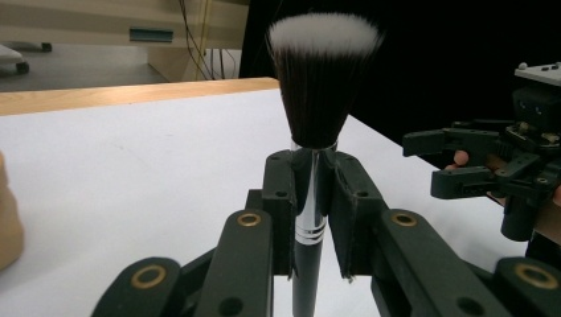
Query: How far does the camera sit from the brush @ (318, 124)?
Result: Roughly 0.080 meters.
Query: How far does the camera sit from the spot at pixel (224, 44)?
Result: Roughly 1.708 meters.
Query: How far does the camera sit from the spot at pixel (189, 185)?
Result: Roughly 0.312 meters.
Query: How far does the camera sit from the spot at pixel (215, 93)?
Result: Roughly 0.559 meters.
Query: How far does the camera sit from the spot at pixel (475, 192)?
Result: Roughly 0.223 meters.
